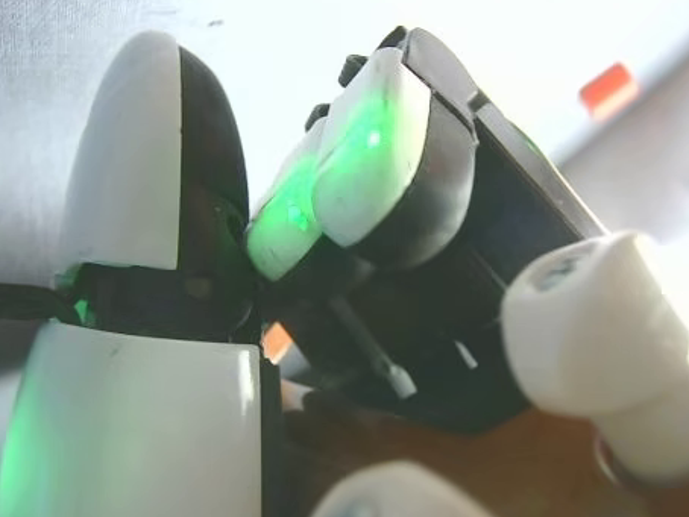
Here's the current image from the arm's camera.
**Would the surface at (12,211) be farther from the viewpoint than the surface at (653,102)? Yes or no?**
no

**Let me know the depth of the surface at (601,17).**
approximately 22.0 centimetres

**between the surface at (149,15) and the surface at (330,82) which is further from camera**
the surface at (330,82)

